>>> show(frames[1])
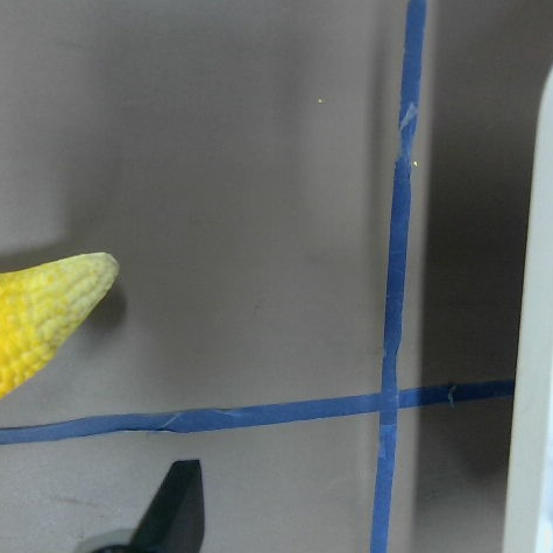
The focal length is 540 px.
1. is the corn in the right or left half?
left
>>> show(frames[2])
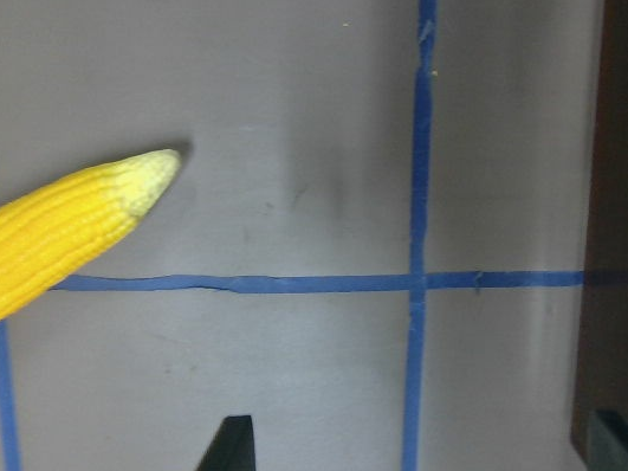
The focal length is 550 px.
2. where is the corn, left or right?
left
